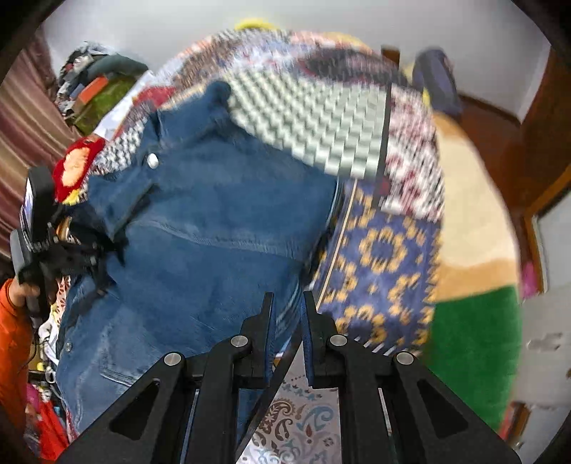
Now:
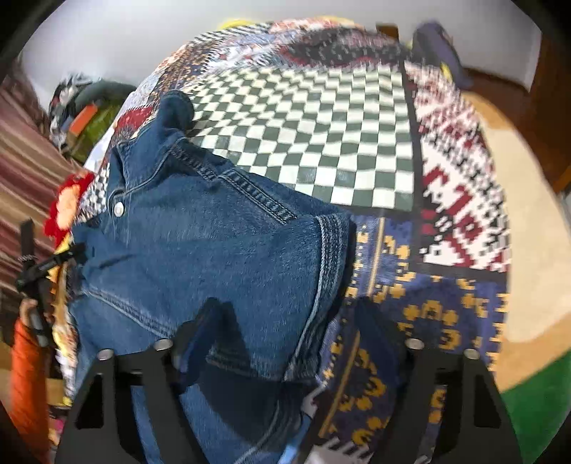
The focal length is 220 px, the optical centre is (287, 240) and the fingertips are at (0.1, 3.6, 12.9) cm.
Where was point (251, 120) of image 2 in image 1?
[272, 111]
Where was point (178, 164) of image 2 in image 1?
[220, 131]
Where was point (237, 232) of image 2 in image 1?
[263, 181]
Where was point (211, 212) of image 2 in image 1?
[242, 167]
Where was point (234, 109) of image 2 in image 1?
[259, 99]
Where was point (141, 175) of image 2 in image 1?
[181, 137]
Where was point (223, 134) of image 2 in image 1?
[252, 118]
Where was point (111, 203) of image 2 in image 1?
[145, 157]
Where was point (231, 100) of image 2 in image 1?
[257, 91]
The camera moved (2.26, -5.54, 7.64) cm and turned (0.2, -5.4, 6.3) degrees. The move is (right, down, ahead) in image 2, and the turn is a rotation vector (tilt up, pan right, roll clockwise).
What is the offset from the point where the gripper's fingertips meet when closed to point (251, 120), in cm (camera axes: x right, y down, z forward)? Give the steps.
Match in image 1: (272, 111)
Lens distortion: noticeable, but triangulation still works here
Corrected for the turn = (272, 111) rotated by (-0.2, 5.4, -6.3) degrees = (279, 114)
Disparity in x = 279 - 251 = 28 px
Pixels from centre = 279 - 287 = -8 px
Depth = (focal length · move right - pixels from centre · move ahead) / disparity = (220 · 2.26 - (-8) · 7.64) / 28 = (497.2 - (-61.12)) / 28 = 558.32 / 28 = 19.9 cm
Right of the camera ≈ -3.8 cm
Down from the camera ≈ -12.3 cm
Offset = (right, down, depth) - fingertips = (-3.8, -12.3, 19.9) - (0.1, 3.6, 12.9) = (-3.9, -15.9, 7.0) cm
Is that point where the fingertips would close? no
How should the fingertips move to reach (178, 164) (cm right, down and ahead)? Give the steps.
Match in image 1: (220, 131)
Lens distortion: noticeable, but triangulation still works here
Corrected for the turn = (220, 131) rotated by (-0.2, 5.4, -6.3) degrees = (231, 141)
Disparity in x = 231 - 178 = 53 px
Pixels from centre = 231 - 287 = -56 px
Depth = (focal length · move right - pixels from centre · move ahead) / disparity = (220 · 2.26 - (-56) · 7.64) / 53 = (497.2 - (-427.84)) / 53 = 925.04 / 53 = 17.5 cm
Right of the camera ≈ -10.0 cm
Down from the camera ≈ -7.0 cm
Offset = (right, down, depth) - fingertips = (-10.0, -7.0, 17.5) - (0.1, 3.6, 12.9) = (-10.1, -10.6, 4.6) cm
Is that point where the fingertips would close? no
